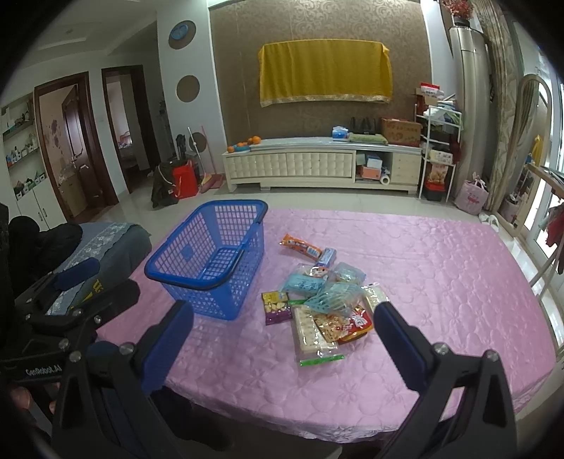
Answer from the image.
width (the purple packet at (x=277, y=307)):
1.8 inches.
closer to camera (the orange bar vs the red packet at (x=360, y=323)):
The red packet.
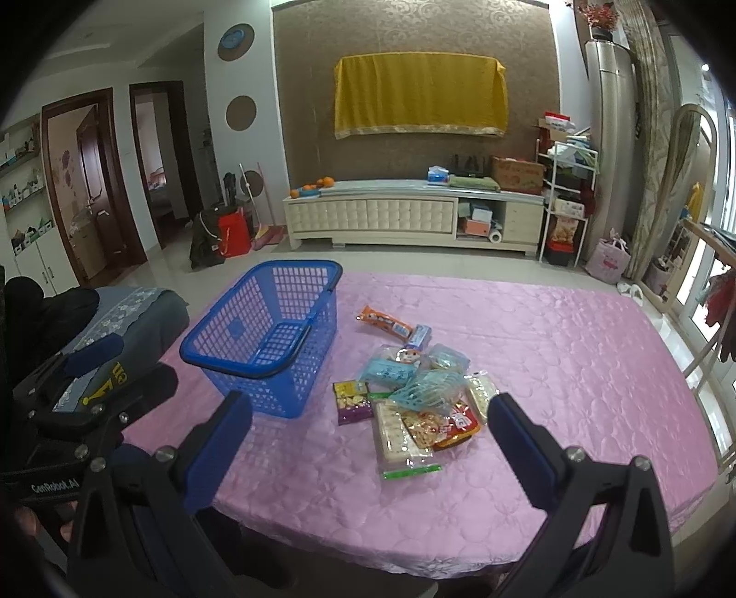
closer to camera (the light-blue packet at (x=389, y=370) vs the empty blue plastic basket):
The light-blue packet.
